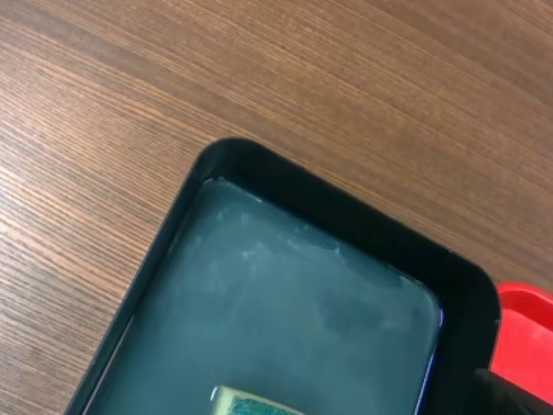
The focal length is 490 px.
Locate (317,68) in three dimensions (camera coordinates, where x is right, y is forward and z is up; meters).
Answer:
(0.026, 0.339, 0.093)

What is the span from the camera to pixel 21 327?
0.230 m

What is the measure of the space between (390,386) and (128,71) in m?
0.240

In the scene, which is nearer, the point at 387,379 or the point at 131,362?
the point at 131,362

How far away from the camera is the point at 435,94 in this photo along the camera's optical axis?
367mm

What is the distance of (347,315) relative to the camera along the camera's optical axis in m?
0.290

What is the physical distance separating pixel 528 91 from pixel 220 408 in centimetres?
32.6

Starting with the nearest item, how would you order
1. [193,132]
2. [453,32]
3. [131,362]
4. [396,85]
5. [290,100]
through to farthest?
[131,362], [193,132], [290,100], [396,85], [453,32]

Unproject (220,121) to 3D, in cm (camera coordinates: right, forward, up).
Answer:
(-3.5, 30.3, 5.3)

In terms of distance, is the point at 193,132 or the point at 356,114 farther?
the point at 356,114

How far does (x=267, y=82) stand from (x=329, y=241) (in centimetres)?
11.0

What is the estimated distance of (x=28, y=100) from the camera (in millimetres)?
265

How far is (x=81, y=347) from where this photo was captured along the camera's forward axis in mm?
237

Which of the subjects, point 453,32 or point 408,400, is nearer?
point 408,400

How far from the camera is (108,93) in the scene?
283mm

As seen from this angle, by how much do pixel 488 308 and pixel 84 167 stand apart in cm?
23.8

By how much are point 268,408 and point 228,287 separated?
0.067m

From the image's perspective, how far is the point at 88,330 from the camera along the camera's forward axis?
24.1 centimetres

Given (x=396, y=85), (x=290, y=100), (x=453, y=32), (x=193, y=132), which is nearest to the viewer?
(x=193, y=132)

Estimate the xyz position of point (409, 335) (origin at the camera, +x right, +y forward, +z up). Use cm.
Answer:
(7.8, 30.0, -7.6)

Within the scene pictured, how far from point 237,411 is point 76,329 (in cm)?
9.2

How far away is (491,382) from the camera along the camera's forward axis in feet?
0.296

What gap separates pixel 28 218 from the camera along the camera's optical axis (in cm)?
24.6
